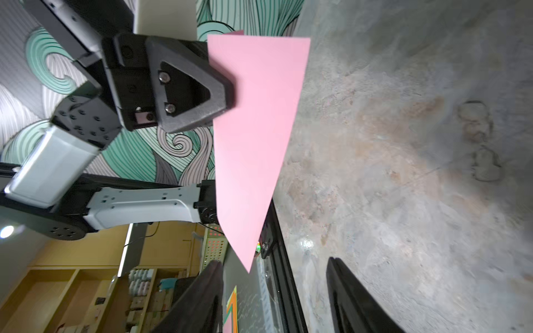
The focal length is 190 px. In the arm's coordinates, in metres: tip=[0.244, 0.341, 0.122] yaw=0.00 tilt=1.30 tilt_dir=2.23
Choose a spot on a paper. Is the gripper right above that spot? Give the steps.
Paper: pixel (253, 129)
Spot straight below the gripper: (421, 265)
Offset right in the picture ≈ 0.010 m, ignoring height (the point only appears left of the landing spot because of the viewpoint)
Offset up in the picture ≈ 0.068 m
Picture right, in the arm's axes = (cos(yaw), sin(yaw)) = (cos(0.00), sin(0.00)) = (1.000, 0.000)
Picture up, in the arm's axes = (-sin(yaw), cos(yaw)) = (0.000, 1.000)
Move = offset right · picture right + offset up · picture up = 0.010 · (1.000, 0.000) + 0.068 · (0.000, 1.000) = (0.010, 0.068) m
New position = tip + move = (0.244, 0.341) + (0.010, 0.068) = (0.254, 0.409) m
Distance to move = √(0.010² + 0.068²) = 0.069 m
Lined up (within 0.02 m)? 0.069 ≥ 0.02, so no
